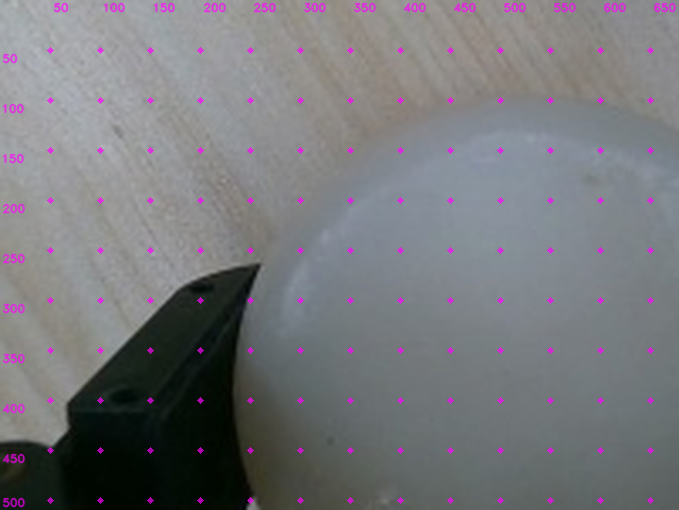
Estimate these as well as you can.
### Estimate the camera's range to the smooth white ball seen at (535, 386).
0.067 m

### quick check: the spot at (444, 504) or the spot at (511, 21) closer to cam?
the spot at (444, 504)

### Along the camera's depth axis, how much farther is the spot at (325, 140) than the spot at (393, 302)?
0.042 m

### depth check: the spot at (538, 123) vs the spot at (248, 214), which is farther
the spot at (248, 214)

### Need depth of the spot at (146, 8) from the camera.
0.113 m

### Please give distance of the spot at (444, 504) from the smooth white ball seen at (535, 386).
0.015 m

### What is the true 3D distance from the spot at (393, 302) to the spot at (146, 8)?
0.069 m

